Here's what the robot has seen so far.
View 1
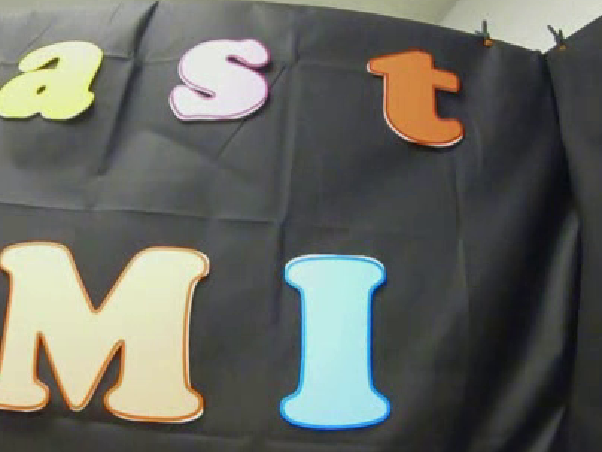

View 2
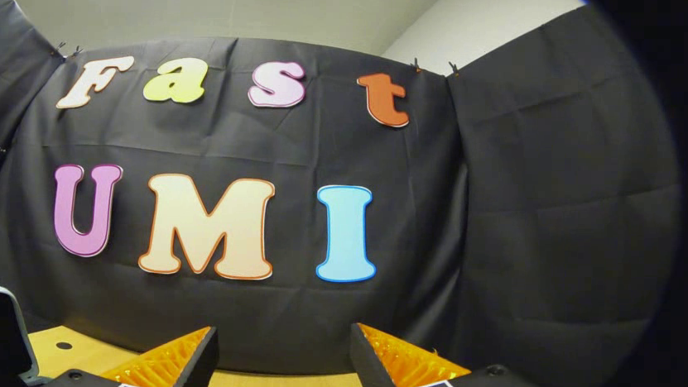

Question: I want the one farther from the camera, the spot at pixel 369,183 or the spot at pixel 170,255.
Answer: Farther: the spot at pixel 369,183

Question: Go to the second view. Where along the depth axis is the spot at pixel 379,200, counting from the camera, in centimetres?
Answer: 39.7 centimetres or so.

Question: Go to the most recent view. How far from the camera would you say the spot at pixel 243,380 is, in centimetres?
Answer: I'd estimate 26.3 centimetres.

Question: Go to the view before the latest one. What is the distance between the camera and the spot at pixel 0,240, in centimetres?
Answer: The spot at pixel 0,240 sits about 34.3 centimetres away.

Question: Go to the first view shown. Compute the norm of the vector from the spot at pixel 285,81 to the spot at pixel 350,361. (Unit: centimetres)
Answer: About 30.7 centimetres, straight-line.

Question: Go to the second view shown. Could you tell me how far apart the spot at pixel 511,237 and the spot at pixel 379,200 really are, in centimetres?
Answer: Looks like 24.0 centimetres.

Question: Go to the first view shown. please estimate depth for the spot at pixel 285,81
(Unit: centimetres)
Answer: About 45.9 centimetres.

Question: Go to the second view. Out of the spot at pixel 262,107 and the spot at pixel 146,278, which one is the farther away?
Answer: The spot at pixel 262,107 is further.

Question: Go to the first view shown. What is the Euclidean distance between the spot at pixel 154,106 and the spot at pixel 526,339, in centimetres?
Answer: Roughly 42.0 centimetres.

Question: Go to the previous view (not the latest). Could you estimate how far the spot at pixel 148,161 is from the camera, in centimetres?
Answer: 39.7 centimetres from the camera.

